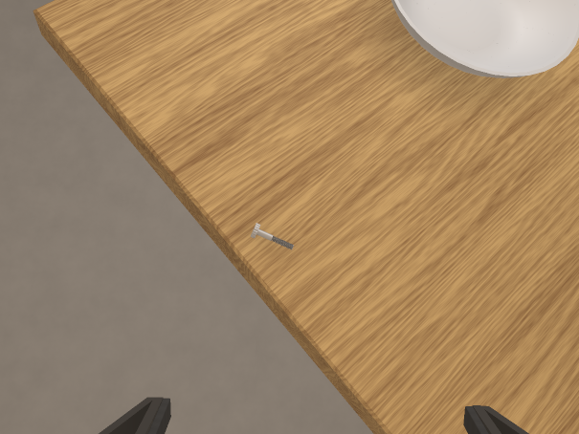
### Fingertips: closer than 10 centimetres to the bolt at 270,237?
No

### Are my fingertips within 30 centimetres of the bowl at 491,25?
No

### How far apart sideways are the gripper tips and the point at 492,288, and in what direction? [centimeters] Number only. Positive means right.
13.1

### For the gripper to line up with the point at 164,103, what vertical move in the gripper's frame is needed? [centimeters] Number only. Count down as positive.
-6.3

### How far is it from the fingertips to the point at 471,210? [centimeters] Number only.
29.3

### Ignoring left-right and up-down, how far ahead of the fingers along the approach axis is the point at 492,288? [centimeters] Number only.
23.8

